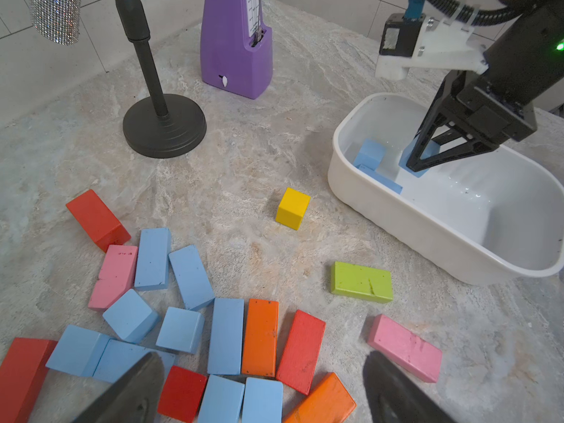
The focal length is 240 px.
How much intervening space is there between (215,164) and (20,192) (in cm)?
22.4

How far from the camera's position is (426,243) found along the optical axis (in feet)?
0.873

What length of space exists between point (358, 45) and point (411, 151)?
33.9cm

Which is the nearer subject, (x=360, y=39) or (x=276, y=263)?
(x=276, y=263)

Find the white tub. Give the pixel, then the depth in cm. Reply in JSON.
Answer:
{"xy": [454, 234], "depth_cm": 23.3}

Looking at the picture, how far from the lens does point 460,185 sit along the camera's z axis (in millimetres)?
351

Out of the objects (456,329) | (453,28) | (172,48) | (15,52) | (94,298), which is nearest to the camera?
(94,298)

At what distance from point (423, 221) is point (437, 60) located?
0.139m

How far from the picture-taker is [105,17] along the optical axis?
1.250 ft

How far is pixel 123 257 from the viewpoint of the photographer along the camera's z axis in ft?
0.743

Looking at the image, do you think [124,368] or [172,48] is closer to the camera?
[124,368]

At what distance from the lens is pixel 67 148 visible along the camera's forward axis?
0.300 meters

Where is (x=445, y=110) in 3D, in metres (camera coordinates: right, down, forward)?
(0.161, -0.094, 0.259)

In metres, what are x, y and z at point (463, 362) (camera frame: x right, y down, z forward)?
(0.171, 0.134, 0.239)

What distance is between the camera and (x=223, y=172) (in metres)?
0.314

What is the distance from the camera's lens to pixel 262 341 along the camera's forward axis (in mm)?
207

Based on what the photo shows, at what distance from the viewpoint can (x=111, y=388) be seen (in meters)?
0.068

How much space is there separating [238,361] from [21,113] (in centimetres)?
44.9
